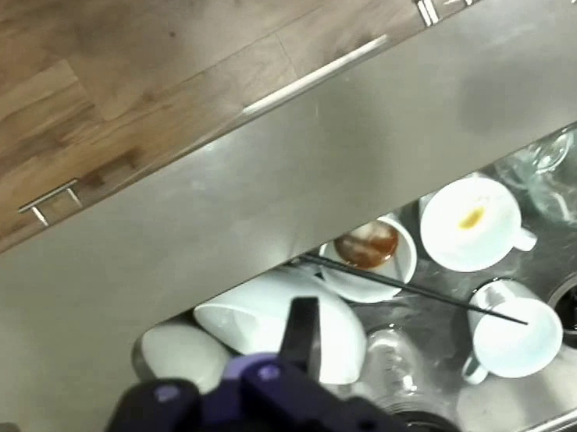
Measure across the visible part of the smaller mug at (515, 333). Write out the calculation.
Actual span ≈ 9.4 cm
Endpoints: (471, 329), (562, 338)
Span in pixels = √((562 - 471)² + (338 - 329)²) = 91 px
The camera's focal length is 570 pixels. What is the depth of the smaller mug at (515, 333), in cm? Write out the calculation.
Depth = focal length × actual span / span in pixels = 570 × 9.4 / 91 = 58.9 cm
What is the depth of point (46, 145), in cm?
127.3
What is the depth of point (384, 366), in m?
0.535
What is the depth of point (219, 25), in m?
1.191
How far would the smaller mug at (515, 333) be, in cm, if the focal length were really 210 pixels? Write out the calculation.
Depth = focal length × actual span / span in pixels = 210 × 9.4 / 91 = 21.7 cm
